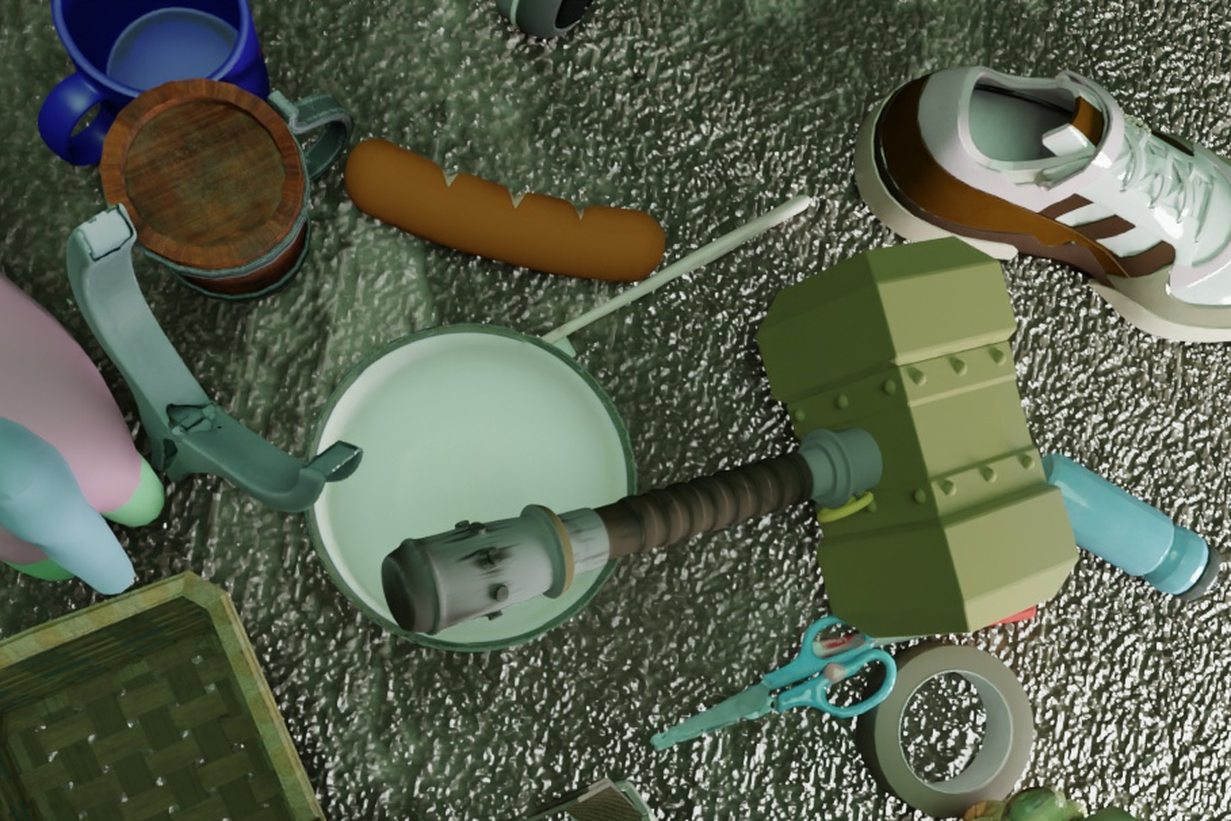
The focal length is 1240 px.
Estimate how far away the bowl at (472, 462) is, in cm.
61.0
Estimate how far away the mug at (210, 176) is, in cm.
57.3
